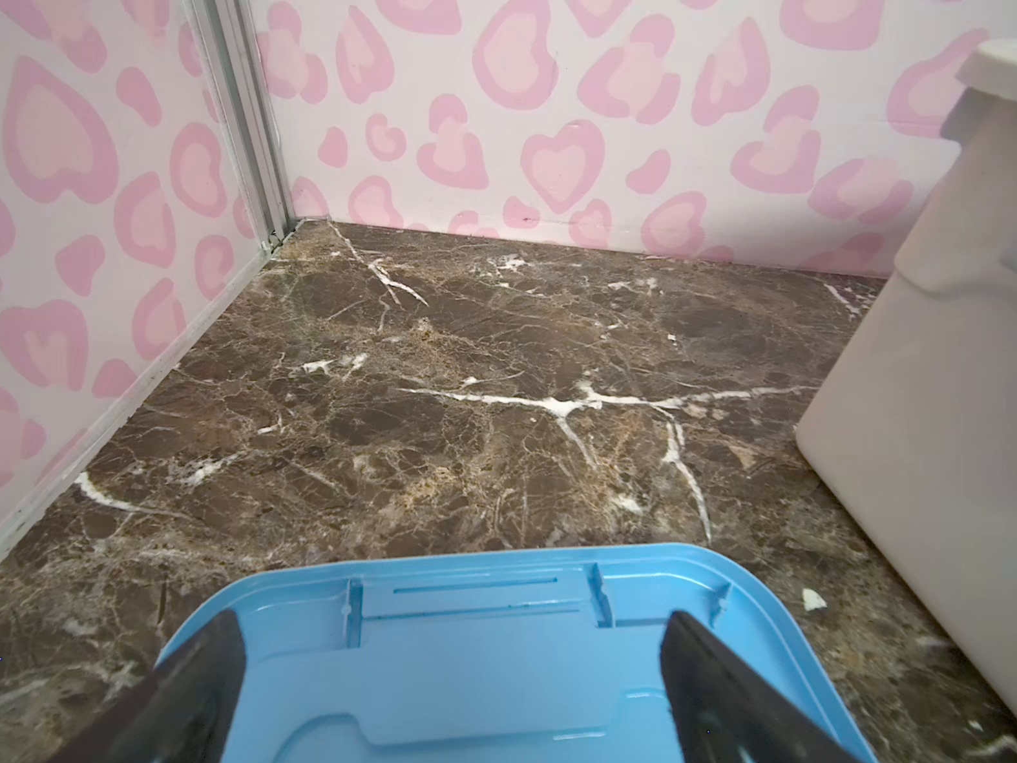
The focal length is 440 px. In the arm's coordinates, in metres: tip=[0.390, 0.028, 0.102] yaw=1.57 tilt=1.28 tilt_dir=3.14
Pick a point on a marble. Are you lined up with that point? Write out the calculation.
Marble: at (432, 394)
Where the gripper would land if lowered vertically: (441, 735)
Gap right in the image ≈ -0.006 m
Gap up in the image ≈ 0.165 m
Image right, in the arm's axes = (cos(yaw), sin(yaw)) = (cos(1.57), sin(1.57)) = (0.001, 1.000)
Image up, in the arm's axes = (-sin(yaw), cos(yaw)) = (-1.000, 0.001)
Move = gap right × image right + gap up × image up = -0.006 × (0.001, 1.000) + 0.165 × (-1.000, 0.001) = (-0.165, -0.006) m
Goal = tip + move = (0.390, 0.028) + (-0.165, -0.006) = (0.225, 0.022) m
Length of the move = √((-0.165)² + (-0.006)²) = 0.165 m
Lined up (within 0.02 m)? 0.165 ≥ 0.02, so no
